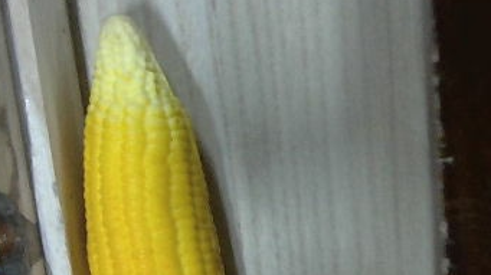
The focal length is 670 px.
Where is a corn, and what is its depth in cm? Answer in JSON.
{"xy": [154, 246], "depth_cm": 24.5}
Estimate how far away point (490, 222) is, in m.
0.18
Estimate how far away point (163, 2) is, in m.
0.26
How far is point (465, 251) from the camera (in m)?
0.18
